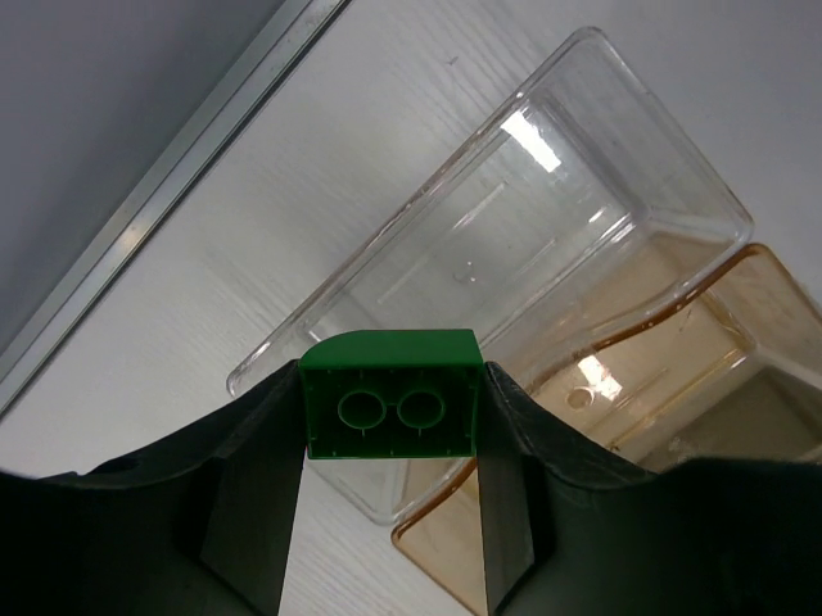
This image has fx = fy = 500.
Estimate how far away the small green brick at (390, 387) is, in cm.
14.0
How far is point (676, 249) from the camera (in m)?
0.211
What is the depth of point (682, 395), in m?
0.228
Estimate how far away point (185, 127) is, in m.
0.214
